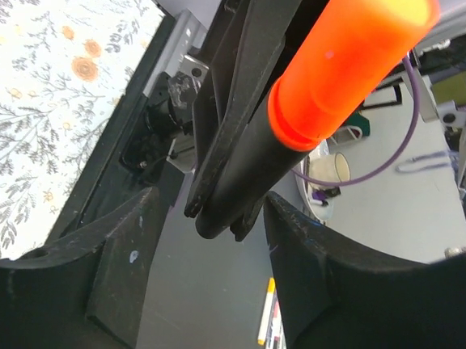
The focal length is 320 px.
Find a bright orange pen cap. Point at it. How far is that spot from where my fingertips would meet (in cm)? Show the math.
Where the fingertips would meet: pixel (210, 196), depth ≈ 14.9 cm
Bright orange pen cap: pixel (382, 10), depth ≈ 5.2 cm
Ahead = object depth − fingertip depth = 5.2 − 14.9 = -9.7 cm
Right of the fingertips ≈ 2.9 cm
Down from the fingertips ≈ -4.3 cm
Straight-line distance = √(ahead² + right² + down²) = √((-9.7)² + 2.9² + (-4.3)²) = 11.0 cm
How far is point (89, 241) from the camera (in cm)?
8.4
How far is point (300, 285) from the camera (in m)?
0.088
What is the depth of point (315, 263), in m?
0.075
